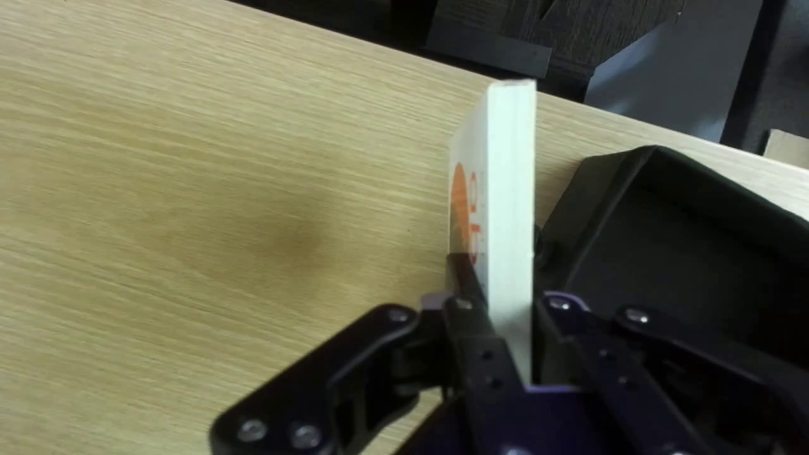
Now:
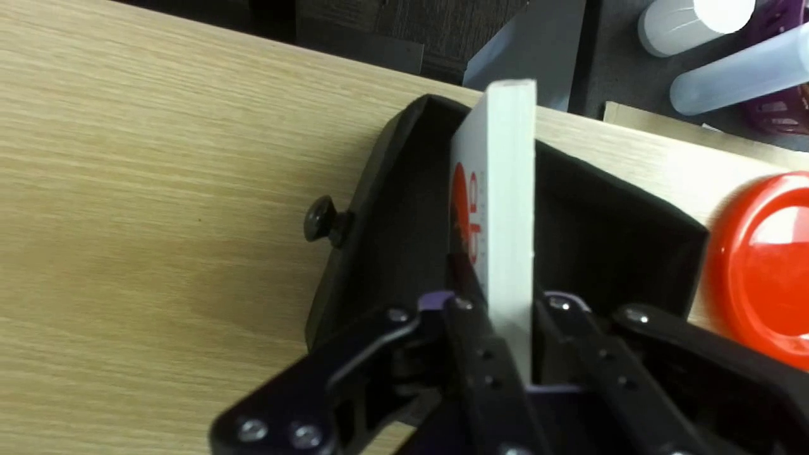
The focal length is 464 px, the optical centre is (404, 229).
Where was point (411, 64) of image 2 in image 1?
[536, 68]
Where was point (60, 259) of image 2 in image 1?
[297, 254]
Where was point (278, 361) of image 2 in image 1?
hidden
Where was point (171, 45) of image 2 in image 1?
[402, 78]
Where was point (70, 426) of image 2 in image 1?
hidden
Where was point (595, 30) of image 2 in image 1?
[767, 51]
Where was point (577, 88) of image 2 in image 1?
[737, 111]
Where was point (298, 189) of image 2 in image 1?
hidden
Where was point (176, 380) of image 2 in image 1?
hidden
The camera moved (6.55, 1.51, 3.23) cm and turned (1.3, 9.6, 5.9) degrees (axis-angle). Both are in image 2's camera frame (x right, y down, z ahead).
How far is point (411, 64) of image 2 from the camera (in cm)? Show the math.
Same point in image 1: (536, 68)
Lens distortion: small
With the camera's turn undone = (536, 68) rotated by (-1.3, -9.6, -5.9) degrees = (439, 76)
Parallax in x = 439 − 411 = 28 px
Pixels from centre = 439 − 404 = 35 px
Depth = (focal length × move right − pixels from centre × move ahead) ÷ parallax = (464 × 6.55 − 35 × 3.23) ÷ 28 = (3039.2 − 113.05) ÷ 28 = 2926.15 ÷ 28 = 104.5 cm
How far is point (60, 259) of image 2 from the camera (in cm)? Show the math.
Same point in image 1: (297, 254)
Lens distortion: small
With the camera's turn undone = (297, 254) rotated by (-1.3, -9.6, -5.9) degrees = (215, 282)
Parallax in x = 215 − 60 = 155 px
Pixels from centre = 215 − 404 = -189 px
Depth = (focal length × move right − pixels from centre × move ahead) ÷ parallax = (464 × 6.55 − (-189) × 3.23) ÷ 155 = (3039.2 − (-610.47)) ÷ 155 = 3649.67 ÷ 155 = 23.5 cm
